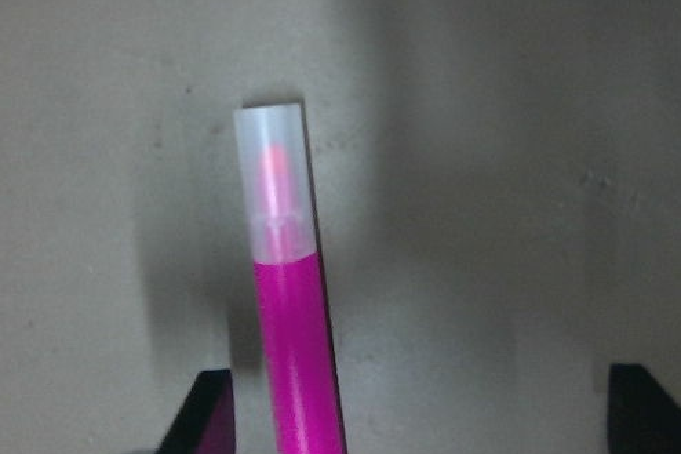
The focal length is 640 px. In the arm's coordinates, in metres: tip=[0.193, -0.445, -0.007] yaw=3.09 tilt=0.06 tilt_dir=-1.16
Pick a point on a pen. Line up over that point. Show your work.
Pen: pixel (270, 137)
Spot straight below the gripper: (416, 380)
Gap right in the image ≈ -0.033 m
Gap up in the image ≈ 0.063 m
Image right, in the arm's axes = (cos(yaw), sin(yaw)) = (cos(3.09), sin(3.09)) = (-0.999, 0.052)
Image up, in the arm's axes = (-sin(yaw), cos(yaw)) = (-0.052, -0.999)
Move = gap right × image right + gap up × image up = -0.033 × (-0.999, 0.052) + 0.063 × (-0.052, -0.999) = (0.030, -0.065) m
Target = tip + move = (0.193, -0.445) + (0.030, -0.065) = (0.223, -0.510) m
Distance to move = √(0.030² + (-0.065)²) = 0.072 m
Lined up before the move (within 0.02 m)? 0.072 ≥ 0.02, so no
